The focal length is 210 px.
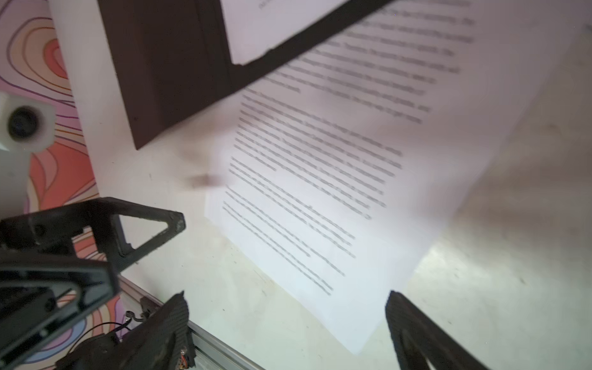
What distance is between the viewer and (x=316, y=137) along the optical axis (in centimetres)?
16.3

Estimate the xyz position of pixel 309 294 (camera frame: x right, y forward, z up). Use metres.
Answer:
(0.012, 0.198, -0.094)

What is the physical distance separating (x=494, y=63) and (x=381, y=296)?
0.145 m

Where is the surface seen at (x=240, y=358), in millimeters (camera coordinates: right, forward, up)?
(-77, 290, -222)

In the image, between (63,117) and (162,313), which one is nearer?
(162,313)

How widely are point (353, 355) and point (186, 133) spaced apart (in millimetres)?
278

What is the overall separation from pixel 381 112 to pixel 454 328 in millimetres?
134

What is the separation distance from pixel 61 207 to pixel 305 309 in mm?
221

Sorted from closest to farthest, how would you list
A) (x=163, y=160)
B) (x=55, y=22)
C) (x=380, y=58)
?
(x=380, y=58) < (x=163, y=160) < (x=55, y=22)

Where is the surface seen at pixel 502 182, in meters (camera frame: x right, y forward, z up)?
(0.103, 0.112, 0.001)

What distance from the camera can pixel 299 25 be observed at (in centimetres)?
15.2

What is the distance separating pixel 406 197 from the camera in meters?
0.137

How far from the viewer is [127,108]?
1.084 ft

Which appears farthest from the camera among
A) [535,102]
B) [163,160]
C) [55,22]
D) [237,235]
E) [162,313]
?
[55,22]

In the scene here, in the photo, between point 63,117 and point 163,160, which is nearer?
point 163,160

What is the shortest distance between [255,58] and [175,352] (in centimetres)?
18.8

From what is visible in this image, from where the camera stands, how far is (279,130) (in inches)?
7.10

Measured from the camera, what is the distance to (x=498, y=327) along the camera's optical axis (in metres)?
0.126

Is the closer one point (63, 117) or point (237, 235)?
point (237, 235)

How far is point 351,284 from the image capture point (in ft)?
0.563

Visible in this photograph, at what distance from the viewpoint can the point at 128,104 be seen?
0.326 m

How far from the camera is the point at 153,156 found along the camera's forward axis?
318 mm

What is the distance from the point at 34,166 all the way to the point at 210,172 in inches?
22.52
